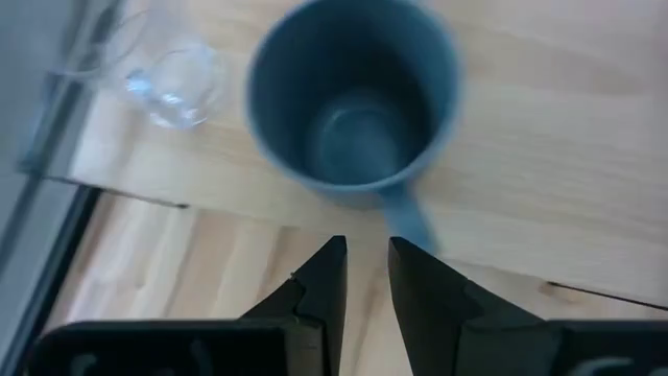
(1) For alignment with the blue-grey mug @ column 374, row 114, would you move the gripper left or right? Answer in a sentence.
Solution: For alignment with the blue-grey mug @ column 374, row 114, the direction of travel is right.
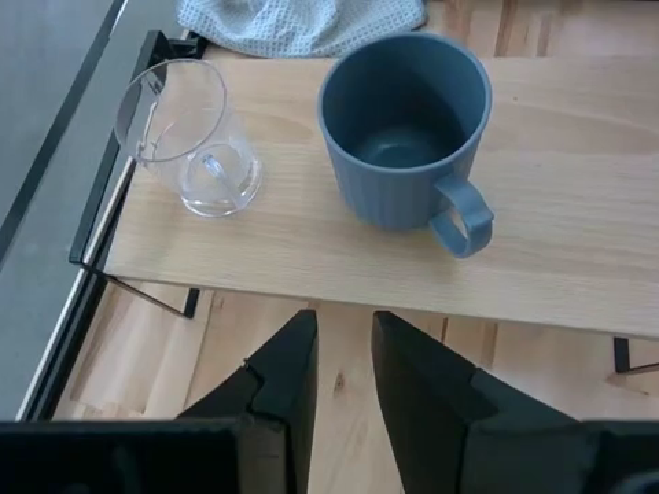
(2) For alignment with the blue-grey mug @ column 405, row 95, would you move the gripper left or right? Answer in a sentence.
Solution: For alignment with the blue-grey mug @ column 405, row 95, the direction of travel is right.
